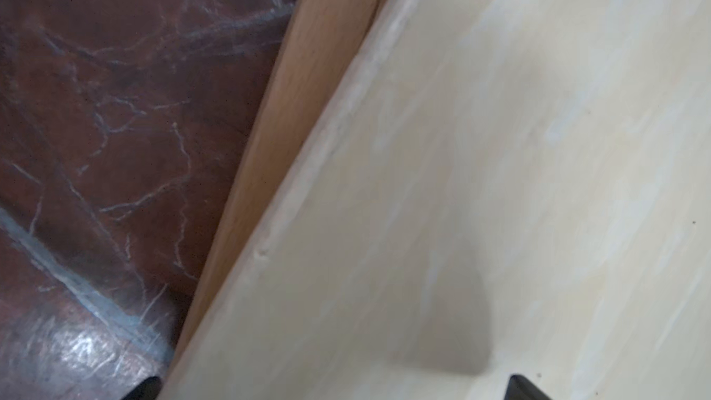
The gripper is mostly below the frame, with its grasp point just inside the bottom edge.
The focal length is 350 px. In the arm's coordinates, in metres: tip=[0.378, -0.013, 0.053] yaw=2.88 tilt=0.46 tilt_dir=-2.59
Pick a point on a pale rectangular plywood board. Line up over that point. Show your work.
Pale rectangular plywood board: pixel (555, 205)
Where the gripper would land: (334, 393)
Offset right in the picture ~ 0.060 m
Offset up in the picture ~ 0.046 m
Picture right, in the arm's axes = (cos(yaw), sin(yaw)) = (cos(2.88), sin(2.88)) = (-0.966, 0.259)
Picture up, in the arm's axes = (-sin(yaw), cos(yaw)) = (-0.259, -0.966)
Move = offset right * picture right + offset up * picture up = 0.060 * (-0.966, 0.259) + 0.046 * (-0.259, -0.966) = (-0.070, -0.029) m
New position = tip + move = (0.378, -0.013) + (-0.070, -0.029) = (0.308, -0.042) m
Length of the move = sqrt((-0.070)**2 + (-0.029)**2) = 0.076 m
Lined up before moving (within 0.02 m)? 0.076 >= 0.02, so no
